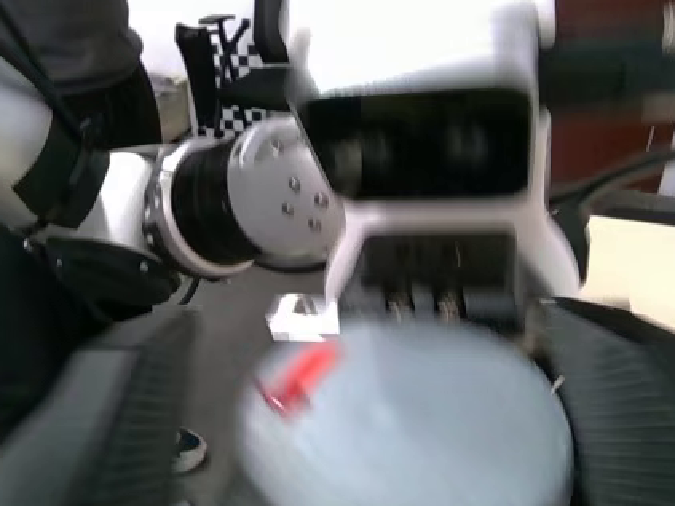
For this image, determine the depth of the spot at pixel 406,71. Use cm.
10.5 centimeters
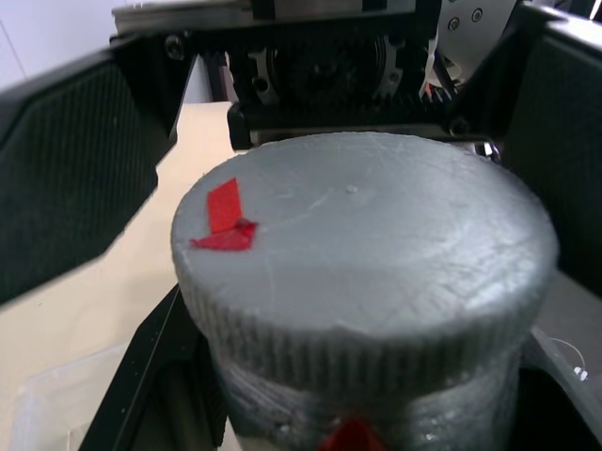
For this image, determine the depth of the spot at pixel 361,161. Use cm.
6.5 centimeters
